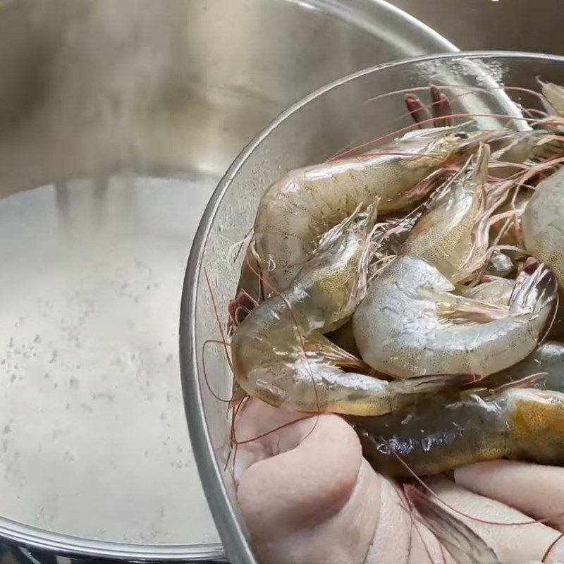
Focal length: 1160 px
Q1. How long would a straight line from the spot at (x=476, y=158) to the raw shrimp @ (x=350, y=189) be? Round it. Answer in a sentence.
A1. It comes to 0.04 m.

Q2. I want to know how far the raw shrimp @ (x=350, y=189) is from the camera. Round it. Tell me briefly.
A2. 0.38 m.

Q3. Tell me the distance from the viewpoint to the spot at (x=476, y=158). Round it. Answer in a sentence.
A3. I'd say 0.39 m.

Q4. Could you estimate how far the spot at (x=490, y=480) is from the camera? Round it. Answer in a sentence.
A4. It's about 0.34 m away.

